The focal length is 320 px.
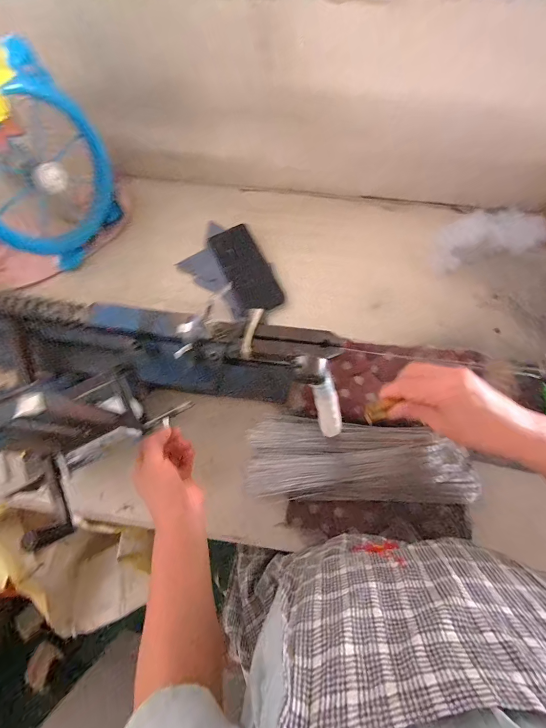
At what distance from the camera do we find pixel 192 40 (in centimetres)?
43.3

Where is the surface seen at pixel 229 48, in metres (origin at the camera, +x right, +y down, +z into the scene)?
(-0.059, -0.431, 0.431)

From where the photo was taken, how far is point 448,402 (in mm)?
292

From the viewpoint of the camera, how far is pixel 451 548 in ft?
0.933

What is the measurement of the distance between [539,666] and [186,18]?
71.8cm

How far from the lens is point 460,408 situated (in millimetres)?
288

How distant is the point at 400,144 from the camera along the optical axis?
0.535 meters

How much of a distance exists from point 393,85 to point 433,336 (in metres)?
0.375

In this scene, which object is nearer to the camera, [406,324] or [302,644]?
[302,644]

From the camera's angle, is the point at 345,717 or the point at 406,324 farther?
the point at 406,324

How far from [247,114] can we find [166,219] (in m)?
0.226

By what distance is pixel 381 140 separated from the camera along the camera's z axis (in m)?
0.526

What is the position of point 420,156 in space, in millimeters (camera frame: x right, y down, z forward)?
(256, -360, 548)

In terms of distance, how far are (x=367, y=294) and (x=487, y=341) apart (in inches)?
8.10

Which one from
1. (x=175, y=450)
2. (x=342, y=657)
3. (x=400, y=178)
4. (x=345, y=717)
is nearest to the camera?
(x=345, y=717)

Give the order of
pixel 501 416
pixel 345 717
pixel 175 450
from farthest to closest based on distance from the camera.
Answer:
pixel 175 450
pixel 501 416
pixel 345 717

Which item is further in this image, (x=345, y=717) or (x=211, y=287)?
(x=211, y=287)

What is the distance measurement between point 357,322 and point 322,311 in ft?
0.207

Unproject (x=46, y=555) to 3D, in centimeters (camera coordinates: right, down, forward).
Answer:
(-35.3, 29.9, 49.2)

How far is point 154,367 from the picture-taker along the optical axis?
470 millimetres

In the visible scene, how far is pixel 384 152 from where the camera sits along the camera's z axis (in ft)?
1.778

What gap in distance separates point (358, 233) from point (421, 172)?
0.156m

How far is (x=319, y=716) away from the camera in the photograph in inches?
6.85
